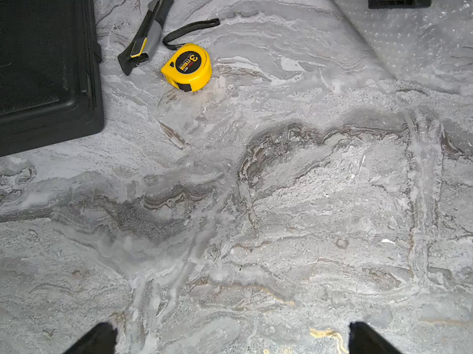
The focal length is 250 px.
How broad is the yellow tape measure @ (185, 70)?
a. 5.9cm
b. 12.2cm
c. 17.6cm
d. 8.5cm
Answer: a
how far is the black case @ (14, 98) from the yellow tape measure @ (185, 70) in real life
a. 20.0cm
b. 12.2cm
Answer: a
